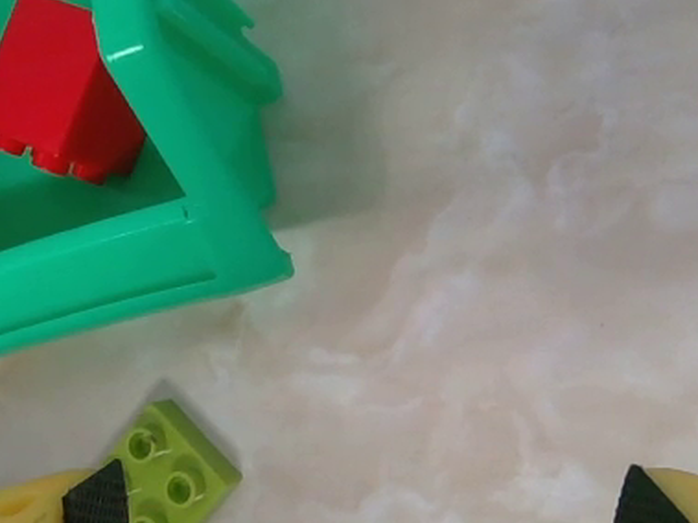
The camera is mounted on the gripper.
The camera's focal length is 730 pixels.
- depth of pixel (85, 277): 173 mm.
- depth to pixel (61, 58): 185 mm.
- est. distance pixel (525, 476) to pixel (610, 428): 23 mm.
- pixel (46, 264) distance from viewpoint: 171 mm.
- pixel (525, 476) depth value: 175 mm.
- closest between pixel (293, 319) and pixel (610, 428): Pixel (610, 428).
